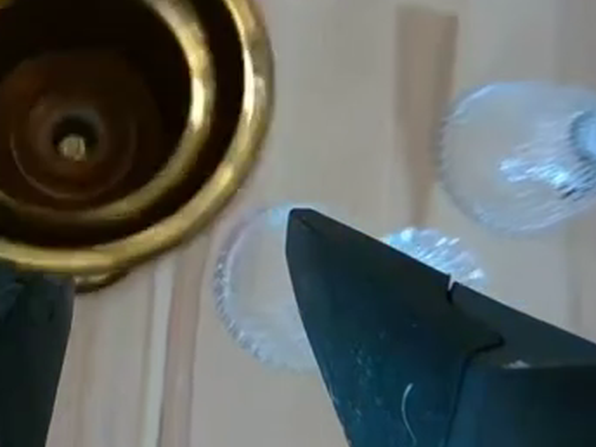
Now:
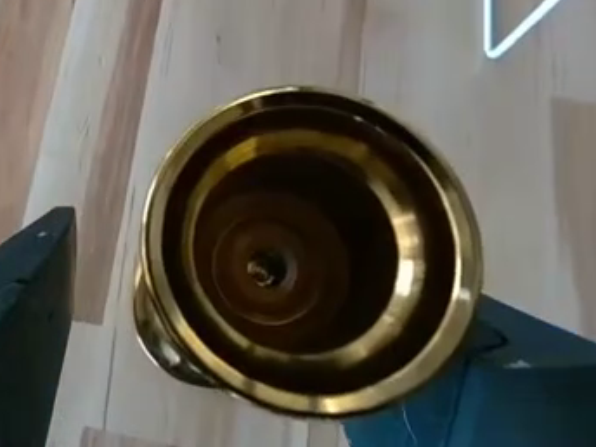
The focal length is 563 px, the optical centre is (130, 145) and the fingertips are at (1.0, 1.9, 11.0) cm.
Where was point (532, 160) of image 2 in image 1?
[377, 65]
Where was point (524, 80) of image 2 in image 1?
out of view
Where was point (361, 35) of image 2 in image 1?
out of view
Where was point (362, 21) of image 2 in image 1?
out of view
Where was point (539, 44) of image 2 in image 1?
out of view
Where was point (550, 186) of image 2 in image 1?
[390, 89]
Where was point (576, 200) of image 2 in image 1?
[411, 101]
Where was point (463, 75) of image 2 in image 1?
out of view
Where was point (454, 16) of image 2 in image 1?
out of view
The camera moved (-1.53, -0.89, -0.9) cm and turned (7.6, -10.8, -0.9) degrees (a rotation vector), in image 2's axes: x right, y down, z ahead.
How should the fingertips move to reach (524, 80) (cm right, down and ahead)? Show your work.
Match in image 1: out of view, so can't triangulate
Estimated depth: about 26.1 cm
Right of the camera: about 18.5 cm
Down from the camera: about -3.0 cm
From the fingertips = (right, down, depth) - fingertips = (18.5, -3.0, 26.1) - (1.0, 1.9, 11.0) = (17.5, -4.9, 15.1) cm
Between the fingers? no
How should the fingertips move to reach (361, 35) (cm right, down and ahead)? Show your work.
Match in image 1: out of view, so can't triangulate
Estimated depth: about 27.5 cm
Right of the camera = (x - centre x) * depth / focal length = (361 - 130) * 27.5 / 563 = 11.3 cm
Down from the camera = (y - centre y) * depth / focal length = (35 - 145) * 27.5 / 563 = -5.4 cm
From the fingertips = (right, down, depth) - fingertips = (11.3, -5.4, 27.5) - (1.0, 1.9, 11.0) = (10.3, -7.3, 16.5) cm
Between the fingers? no
